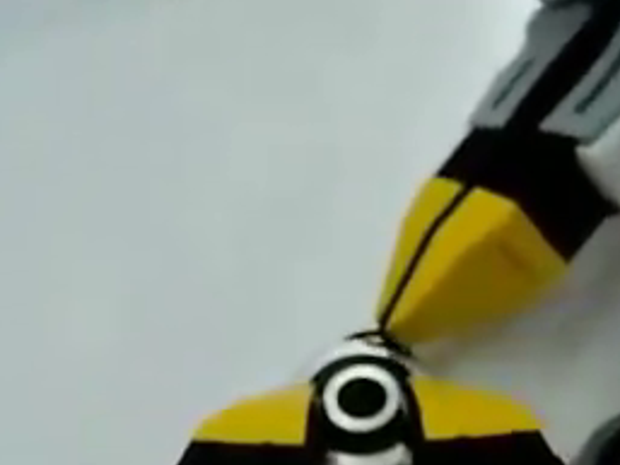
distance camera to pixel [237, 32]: 38.4 centimetres
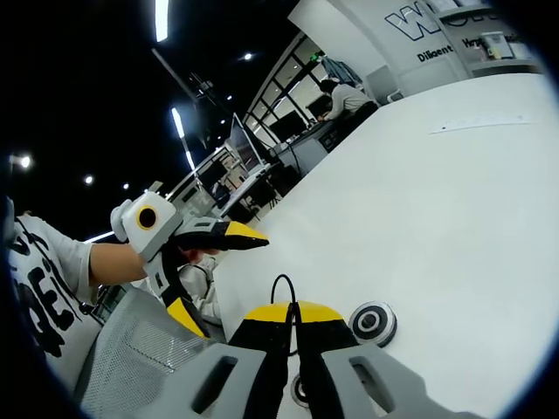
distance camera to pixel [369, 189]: 32.3 centimetres
